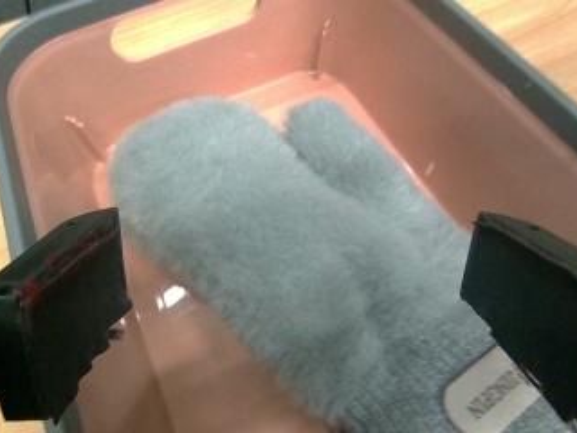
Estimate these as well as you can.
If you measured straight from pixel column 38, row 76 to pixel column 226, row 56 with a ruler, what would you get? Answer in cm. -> around 10.3 cm
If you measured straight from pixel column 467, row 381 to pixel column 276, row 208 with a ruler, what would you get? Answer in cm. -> around 11.4 cm
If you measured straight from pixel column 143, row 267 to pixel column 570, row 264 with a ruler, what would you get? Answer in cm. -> around 18.2 cm
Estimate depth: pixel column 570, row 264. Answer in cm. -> around 7.1 cm
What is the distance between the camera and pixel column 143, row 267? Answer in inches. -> around 7.9 in
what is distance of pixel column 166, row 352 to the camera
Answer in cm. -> around 18.2 cm
